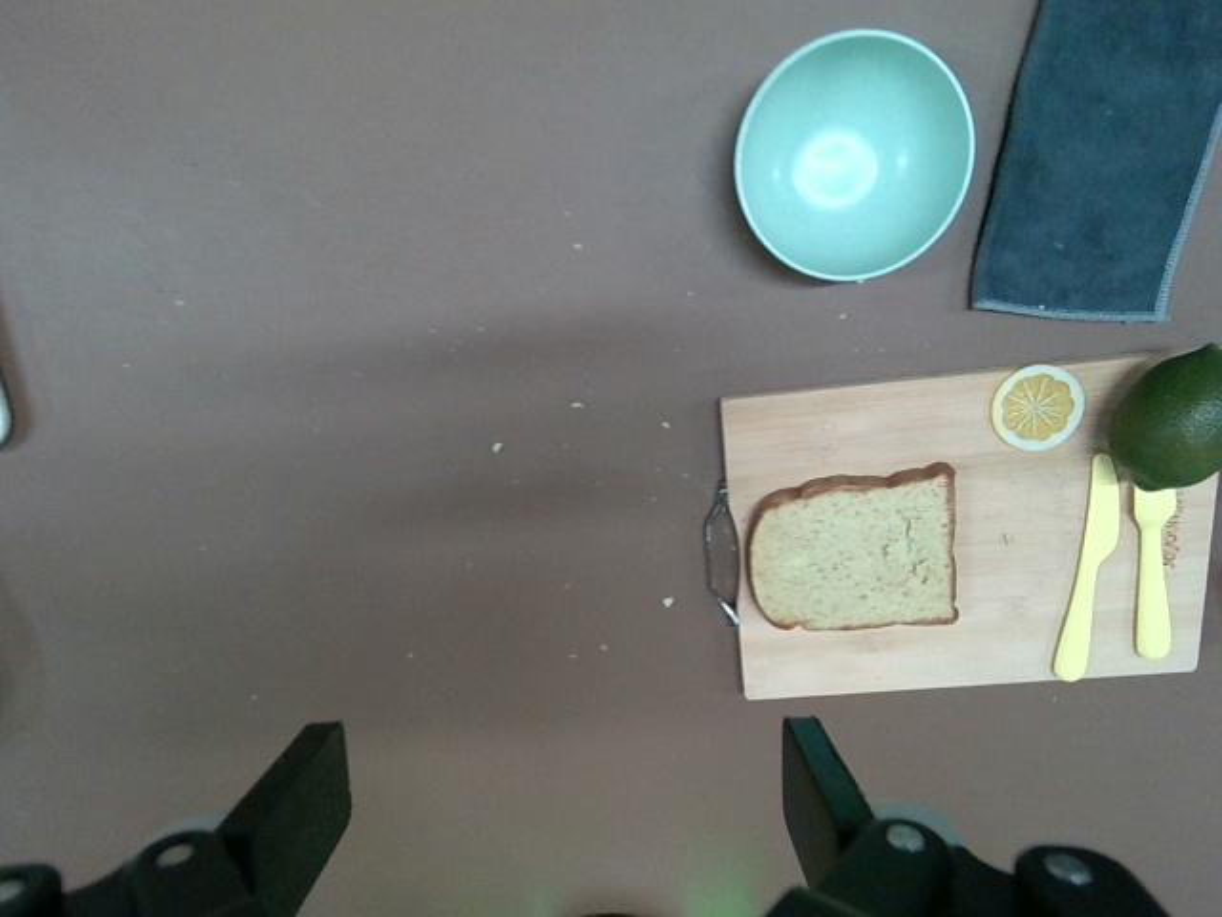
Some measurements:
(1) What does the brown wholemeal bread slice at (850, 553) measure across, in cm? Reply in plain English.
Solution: Measured across, the brown wholemeal bread slice at (850, 553) comes to 13.9 centimeters.
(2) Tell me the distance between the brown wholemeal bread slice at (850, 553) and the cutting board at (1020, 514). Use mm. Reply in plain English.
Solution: The 3D distance between the brown wholemeal bread slice at (850, 553) and the cutting board at (1020, 514) comes to 120 millimeters.
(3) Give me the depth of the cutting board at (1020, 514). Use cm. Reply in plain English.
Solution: From where the picture was taken, the cutting board at (1020, 514) is about 51.1 centimeters away.
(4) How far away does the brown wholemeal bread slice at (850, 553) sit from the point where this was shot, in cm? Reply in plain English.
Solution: In camera coordinates, the brown wholemeal bread slice at (850, 553) has a depth of 51.9 centimeters.
